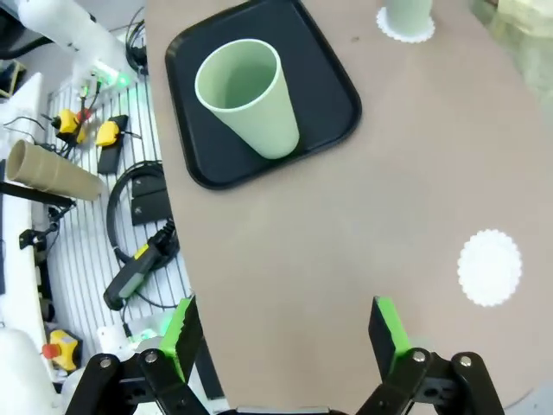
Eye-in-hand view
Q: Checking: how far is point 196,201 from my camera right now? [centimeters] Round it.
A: 44
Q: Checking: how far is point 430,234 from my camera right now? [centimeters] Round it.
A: 36
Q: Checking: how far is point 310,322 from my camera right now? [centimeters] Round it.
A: 38
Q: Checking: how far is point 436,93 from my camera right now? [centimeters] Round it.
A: 39
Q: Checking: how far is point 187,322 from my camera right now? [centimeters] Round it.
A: 12
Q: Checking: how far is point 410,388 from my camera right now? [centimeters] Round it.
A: 8
